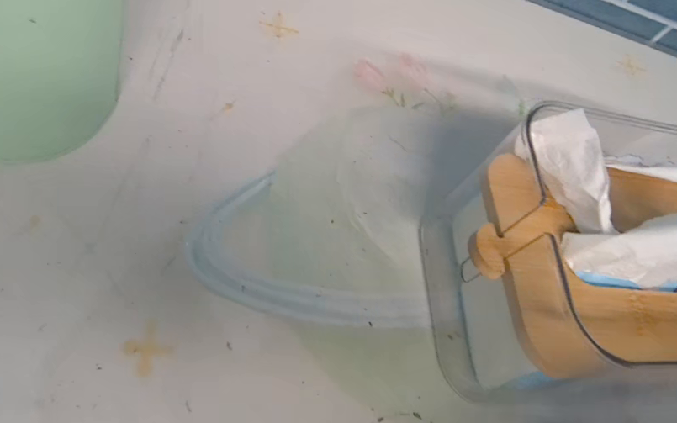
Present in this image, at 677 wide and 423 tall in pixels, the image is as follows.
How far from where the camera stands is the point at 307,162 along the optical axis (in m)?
0.350

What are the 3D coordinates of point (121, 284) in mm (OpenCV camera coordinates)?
(-110, 34, 283)

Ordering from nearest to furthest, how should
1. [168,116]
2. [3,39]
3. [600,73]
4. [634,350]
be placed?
[3,39] < [634,350] < [168,116] < [600,73]

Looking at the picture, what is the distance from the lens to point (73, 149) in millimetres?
298

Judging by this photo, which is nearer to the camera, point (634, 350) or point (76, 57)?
point (76, 57)

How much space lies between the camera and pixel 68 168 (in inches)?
11.57

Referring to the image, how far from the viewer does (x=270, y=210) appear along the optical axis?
328 mm

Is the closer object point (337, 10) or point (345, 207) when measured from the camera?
point (345, 207)

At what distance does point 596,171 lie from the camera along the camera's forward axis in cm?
27.6

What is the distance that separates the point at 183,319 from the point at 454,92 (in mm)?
253

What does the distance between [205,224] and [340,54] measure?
16.0 cm

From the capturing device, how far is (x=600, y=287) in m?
0.291

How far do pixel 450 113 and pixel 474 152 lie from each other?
1.29 inches

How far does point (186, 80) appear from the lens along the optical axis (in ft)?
1.123

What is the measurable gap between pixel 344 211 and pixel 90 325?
0.153 meters

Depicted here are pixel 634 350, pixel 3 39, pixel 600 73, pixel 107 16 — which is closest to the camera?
pixel 3 39

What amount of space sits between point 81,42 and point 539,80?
1.186ft

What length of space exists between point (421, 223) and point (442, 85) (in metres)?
0.117

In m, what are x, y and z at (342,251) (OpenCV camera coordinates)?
(0.001, 0.021, 0.335)

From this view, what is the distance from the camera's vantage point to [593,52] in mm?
510

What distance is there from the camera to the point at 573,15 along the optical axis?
560 millimetres

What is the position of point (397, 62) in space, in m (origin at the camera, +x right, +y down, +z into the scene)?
(0.042, -0.103, 0.414)

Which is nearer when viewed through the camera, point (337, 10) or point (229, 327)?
point (229, 327)
